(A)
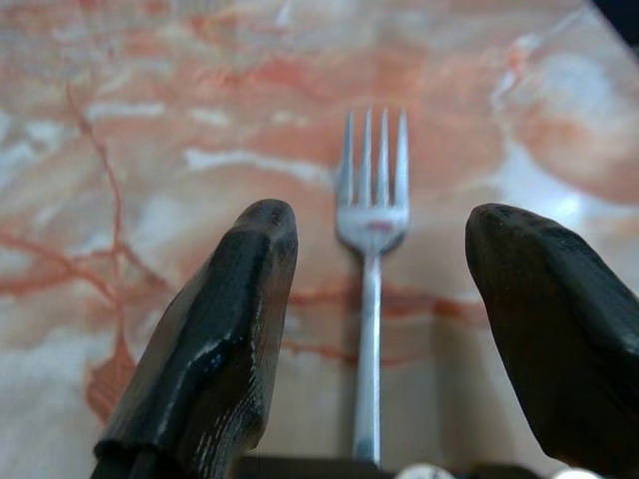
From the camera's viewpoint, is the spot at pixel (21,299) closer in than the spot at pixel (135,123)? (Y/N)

Y

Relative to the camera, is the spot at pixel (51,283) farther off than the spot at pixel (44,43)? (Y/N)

N

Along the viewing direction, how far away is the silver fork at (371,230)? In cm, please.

Roughly 12.5 centimeters

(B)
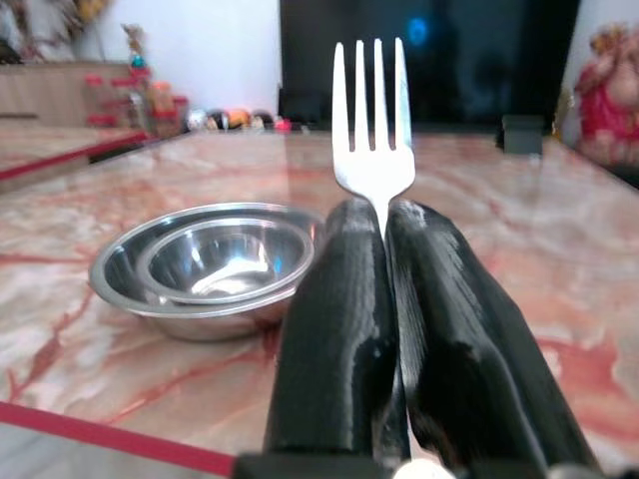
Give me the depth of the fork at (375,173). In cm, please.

Roughly 11.1 centimeters

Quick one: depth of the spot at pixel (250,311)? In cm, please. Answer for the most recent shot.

Roughly 21.6 centimeters

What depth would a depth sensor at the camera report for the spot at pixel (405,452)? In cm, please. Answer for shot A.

Roughly 8.7 centimeters

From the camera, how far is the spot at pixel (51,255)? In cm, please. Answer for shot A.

Roughly 13.1 centimeters

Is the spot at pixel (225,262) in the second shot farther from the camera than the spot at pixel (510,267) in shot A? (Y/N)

Y

